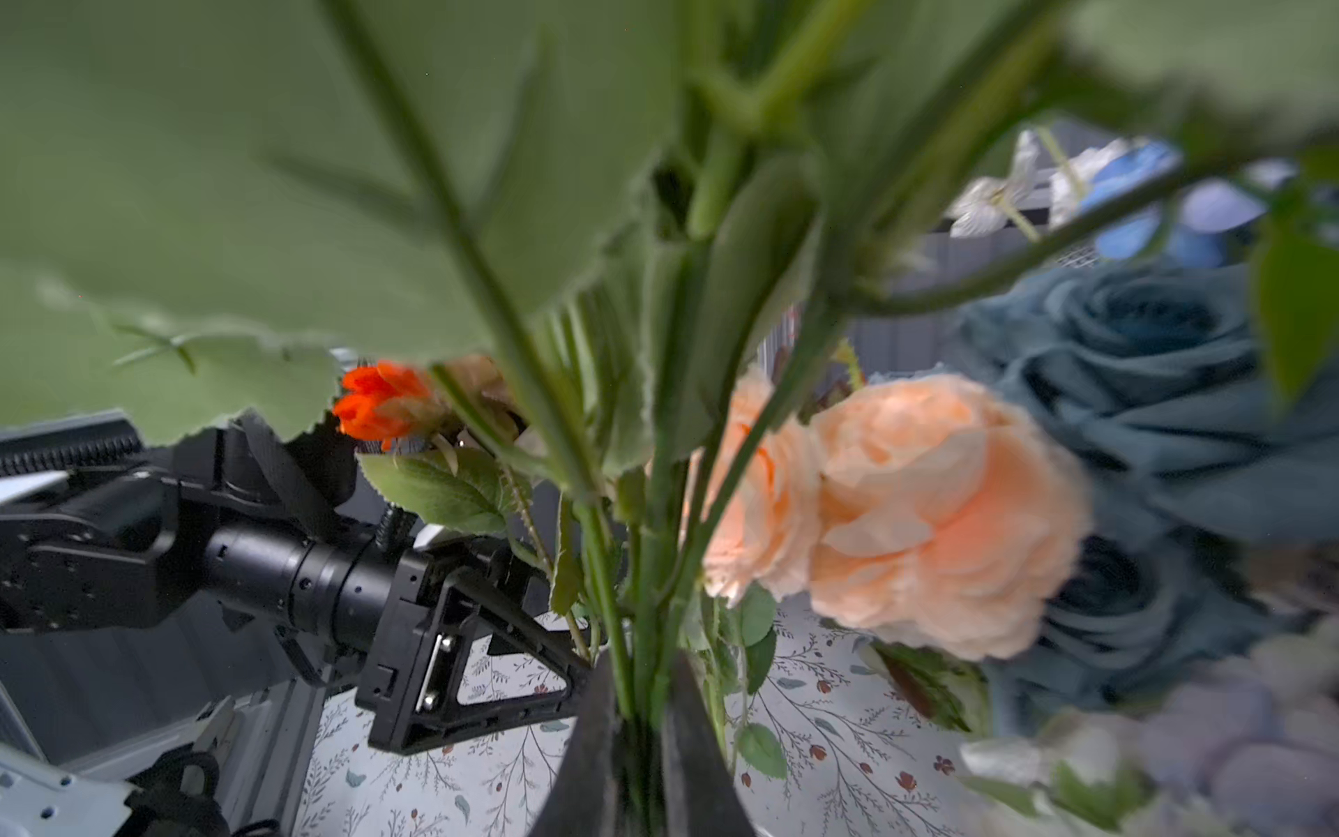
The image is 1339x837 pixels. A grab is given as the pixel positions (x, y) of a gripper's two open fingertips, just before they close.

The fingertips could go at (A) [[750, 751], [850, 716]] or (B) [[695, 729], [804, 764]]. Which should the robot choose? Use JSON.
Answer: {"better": "B", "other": "finger_hits_object"}

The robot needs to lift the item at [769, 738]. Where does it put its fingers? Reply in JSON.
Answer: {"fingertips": [[695, 756], [806, 721]]}

